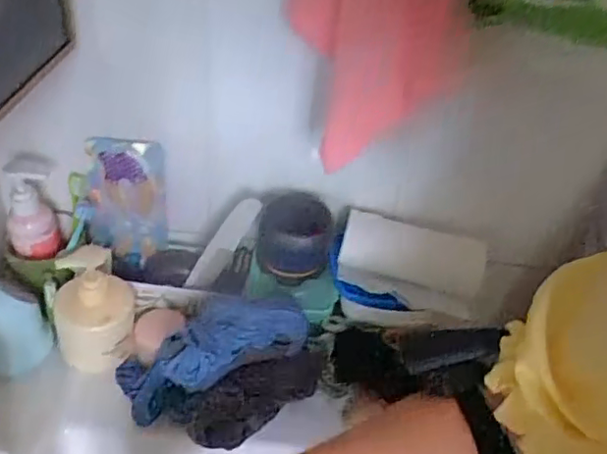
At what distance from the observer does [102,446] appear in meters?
0.60

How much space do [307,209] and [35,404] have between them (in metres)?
0.33

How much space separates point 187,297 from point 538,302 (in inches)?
14.99

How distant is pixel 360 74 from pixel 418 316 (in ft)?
0.80

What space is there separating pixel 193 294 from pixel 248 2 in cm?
30.8

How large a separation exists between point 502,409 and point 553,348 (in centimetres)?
5.8

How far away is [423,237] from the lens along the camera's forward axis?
24.59 inches

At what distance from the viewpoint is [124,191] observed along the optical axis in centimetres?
64.5

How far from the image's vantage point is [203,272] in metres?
0.65

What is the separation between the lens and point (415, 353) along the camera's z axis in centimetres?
60.6

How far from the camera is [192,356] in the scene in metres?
0.54

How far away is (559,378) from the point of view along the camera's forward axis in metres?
0.34

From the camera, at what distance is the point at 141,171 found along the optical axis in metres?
0.63

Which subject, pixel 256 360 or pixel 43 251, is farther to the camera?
pixel 43 251

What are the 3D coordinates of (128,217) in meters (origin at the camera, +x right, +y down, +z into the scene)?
(-0.193, -0.011, 0.662)

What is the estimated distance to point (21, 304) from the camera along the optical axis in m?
0.58

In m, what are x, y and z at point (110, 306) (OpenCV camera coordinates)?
(-0.189, 0.078, 0.587)

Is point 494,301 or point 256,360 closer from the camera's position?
point 256,360

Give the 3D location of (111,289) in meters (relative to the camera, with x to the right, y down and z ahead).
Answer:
(-0.189, 0.062, 0.590)
